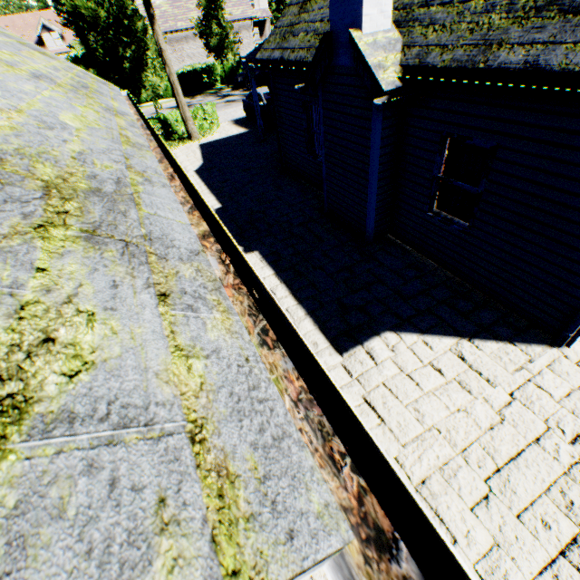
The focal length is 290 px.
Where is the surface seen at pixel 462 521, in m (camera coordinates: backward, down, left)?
(-3.21, 2.56, -1.91)

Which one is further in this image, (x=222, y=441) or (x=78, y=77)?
(x=78, y=77)

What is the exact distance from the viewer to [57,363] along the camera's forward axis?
2.05 ft

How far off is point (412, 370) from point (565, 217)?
2928 millimetres

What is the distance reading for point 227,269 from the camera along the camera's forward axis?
5.62 feet

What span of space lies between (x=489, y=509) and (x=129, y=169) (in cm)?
491

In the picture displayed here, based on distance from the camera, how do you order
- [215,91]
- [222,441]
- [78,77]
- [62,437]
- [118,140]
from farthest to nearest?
[215,91], [78,77], [118,140], [222,441], [62,437]

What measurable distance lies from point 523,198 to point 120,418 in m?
5.49

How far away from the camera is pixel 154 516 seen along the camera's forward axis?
48 centimetres

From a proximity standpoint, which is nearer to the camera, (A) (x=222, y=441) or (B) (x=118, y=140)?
(A) (x=222, y=441)

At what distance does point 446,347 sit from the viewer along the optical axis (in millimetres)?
4801

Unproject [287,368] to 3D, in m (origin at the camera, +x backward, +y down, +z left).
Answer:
(-1.17, 0.32, 0.01)

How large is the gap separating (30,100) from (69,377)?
3.07 metres

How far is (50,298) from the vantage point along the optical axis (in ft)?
2.52

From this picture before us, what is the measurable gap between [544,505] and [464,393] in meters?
1.36

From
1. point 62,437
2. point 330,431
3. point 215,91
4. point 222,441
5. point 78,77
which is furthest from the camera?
point 215,91

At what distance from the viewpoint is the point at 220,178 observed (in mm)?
11617

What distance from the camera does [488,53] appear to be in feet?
12.6

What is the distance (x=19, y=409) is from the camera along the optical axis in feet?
1.71

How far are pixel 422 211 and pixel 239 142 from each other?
12.0 metres

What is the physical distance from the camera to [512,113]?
3.95 metres

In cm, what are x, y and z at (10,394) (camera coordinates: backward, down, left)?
(-53, 19, 51)

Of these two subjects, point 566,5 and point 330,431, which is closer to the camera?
point 330,431
